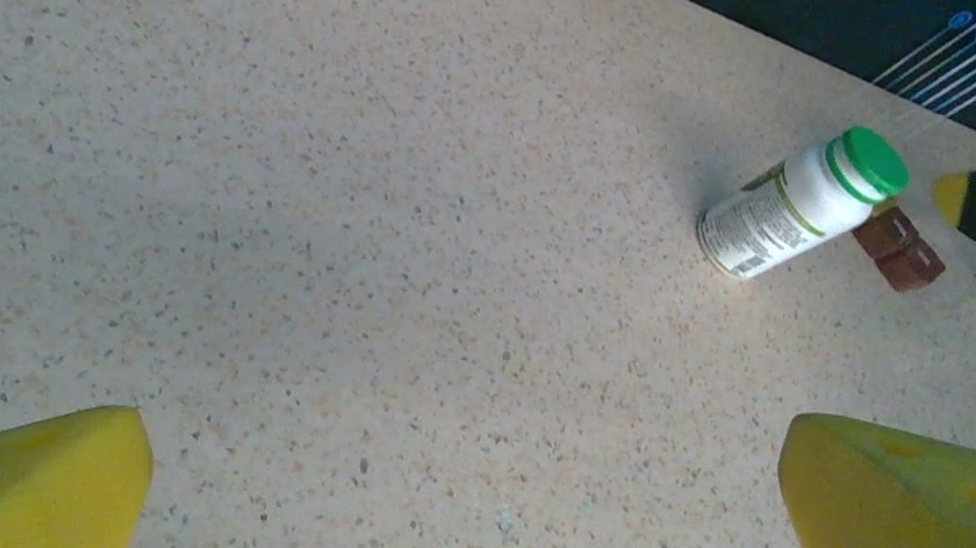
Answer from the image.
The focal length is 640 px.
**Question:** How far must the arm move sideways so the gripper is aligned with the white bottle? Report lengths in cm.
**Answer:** right: 18.7 cm

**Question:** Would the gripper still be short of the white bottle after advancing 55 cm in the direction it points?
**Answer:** no

